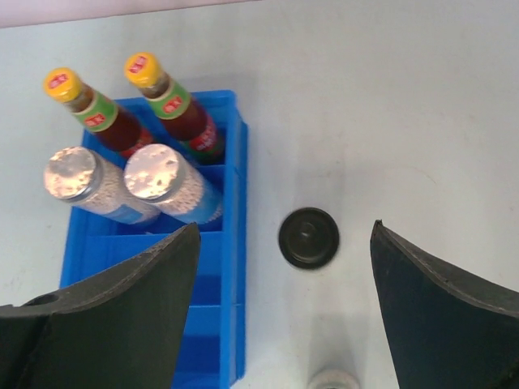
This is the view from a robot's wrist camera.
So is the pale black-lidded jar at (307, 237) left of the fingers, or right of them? right
